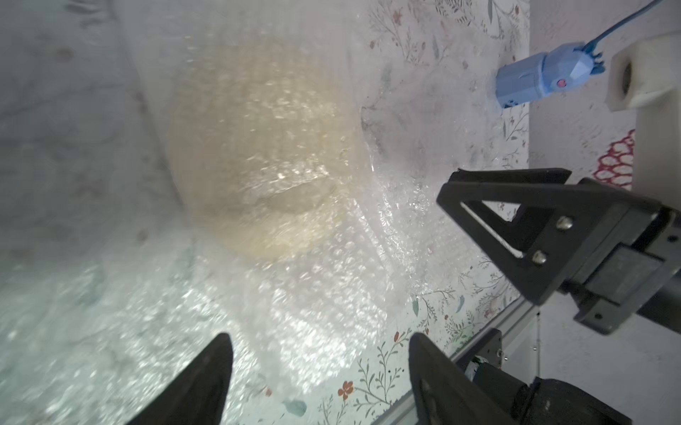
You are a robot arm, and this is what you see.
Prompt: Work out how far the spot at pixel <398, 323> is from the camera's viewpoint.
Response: 10 in

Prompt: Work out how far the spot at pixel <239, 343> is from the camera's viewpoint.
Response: 7 in

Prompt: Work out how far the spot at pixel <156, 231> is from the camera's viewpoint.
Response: 6 in

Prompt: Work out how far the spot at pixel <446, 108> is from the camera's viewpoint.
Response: 11 in

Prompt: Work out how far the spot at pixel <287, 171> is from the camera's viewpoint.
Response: 7 in

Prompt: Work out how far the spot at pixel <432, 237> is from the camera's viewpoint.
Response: 11 in

